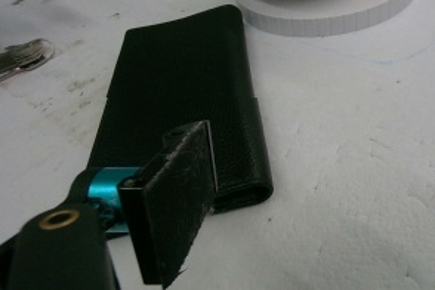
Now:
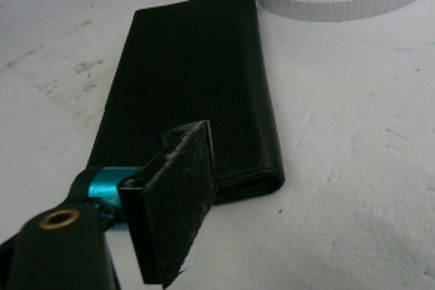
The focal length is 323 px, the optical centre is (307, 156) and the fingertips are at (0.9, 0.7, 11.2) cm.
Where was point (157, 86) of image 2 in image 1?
[149, 102]
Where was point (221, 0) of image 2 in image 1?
[209, 18]
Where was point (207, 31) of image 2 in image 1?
[196, 49]
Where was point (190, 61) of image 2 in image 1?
[180, 78]
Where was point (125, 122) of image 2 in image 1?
[119, 137]
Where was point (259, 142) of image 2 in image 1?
[248, 154]
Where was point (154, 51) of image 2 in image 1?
[145, 69]
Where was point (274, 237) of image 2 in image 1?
[264, 245]
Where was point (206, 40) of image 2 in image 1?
[195, 58]
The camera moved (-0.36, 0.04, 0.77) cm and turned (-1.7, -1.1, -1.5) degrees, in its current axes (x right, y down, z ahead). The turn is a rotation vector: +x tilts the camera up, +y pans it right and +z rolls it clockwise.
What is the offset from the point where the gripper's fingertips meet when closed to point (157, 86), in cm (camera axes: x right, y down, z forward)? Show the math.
Match in image 1: (149, 102)
Lens distortion: small
Corrected for the turn = (149, 102) rotated by (1.7, 1.1, 1.5) degrees = (157, 89)
Shift in y = 89 - 86 = 3 px, too small to triangulate
Depth by eye ≈ 18.5 cm
Right of the camera = (x - centre x) · depth / focal length = (157 - 307) · 18.5 / 323 = -8.6 cm
Down from the camera = (y - centre y) · depth / focal length = (86 - 156) · 18.5 / 323 = -4.0 cm
Offset = (right, down, depth) - fingertips = (-8.6, -4.0, 18.5) - (0.9, 0.7, 11.2) = (-9.5, -4.7, 7.3) cm
Between the fingers? no
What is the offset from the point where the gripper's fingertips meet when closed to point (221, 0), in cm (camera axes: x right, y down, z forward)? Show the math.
Match in image 1: (209, 18)
Lens distortion: small
Corrected for the turn = (209, 18) rotated by (1.7, 1.1, 1.5) degrees = (218, 5)
Shift in y = 5 - 0 = 5 px, too small to triangulate
Depth by eye ≈ 24.2 cm
Right of the camera = (x - centre x) · depth / focal length = (221 - 307) · 24.2 / 323 = -6.4 cm
Down from the camera = (y - centre y) · depth / focal length = (0 - 156) · 24.2 / 323 = -11.7 cm
Offset = (right, down, depth) - fingertips = (-6.4, -11.7, 24.2) - (0.9, 0.7, 11.2) = (-7.3, -12.4, 13.0) cm
Between the fingers? no
